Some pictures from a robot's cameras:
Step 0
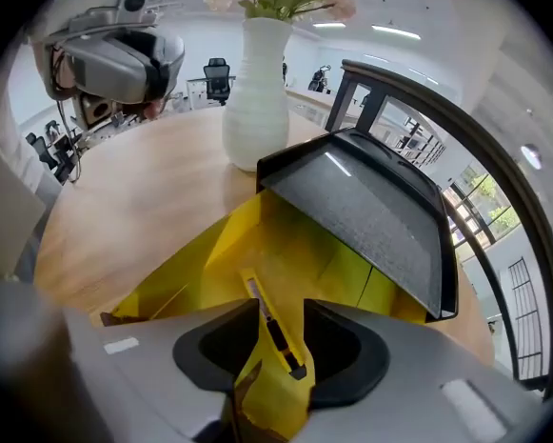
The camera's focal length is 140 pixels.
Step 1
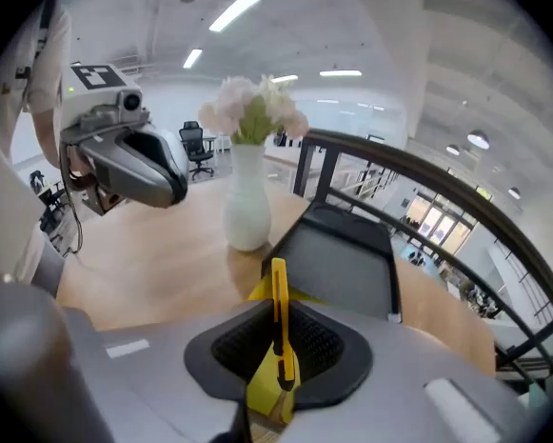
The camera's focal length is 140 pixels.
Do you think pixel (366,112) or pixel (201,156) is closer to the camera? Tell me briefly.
Pretty sure it's pixel (201,156).

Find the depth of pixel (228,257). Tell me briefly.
It's 286 mm away.

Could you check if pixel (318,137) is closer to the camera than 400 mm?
No

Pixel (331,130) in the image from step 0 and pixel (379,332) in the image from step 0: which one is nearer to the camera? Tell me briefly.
That would be pixel (379,332) in the image from step 0.

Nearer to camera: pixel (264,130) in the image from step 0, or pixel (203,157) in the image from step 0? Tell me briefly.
Pixel (264,130) in the image from step 0 is closest.

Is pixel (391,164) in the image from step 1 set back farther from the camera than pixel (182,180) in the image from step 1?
Yes

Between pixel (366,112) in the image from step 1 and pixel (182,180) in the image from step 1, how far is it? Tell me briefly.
~5685 mm

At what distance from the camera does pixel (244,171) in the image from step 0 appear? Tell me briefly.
Somewhere near 234 mm.

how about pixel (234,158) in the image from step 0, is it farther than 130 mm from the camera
Yes

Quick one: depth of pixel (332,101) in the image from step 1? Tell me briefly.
Its depth is about 4030 mm.

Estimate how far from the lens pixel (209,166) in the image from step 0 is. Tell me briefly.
235 mm from the camera.

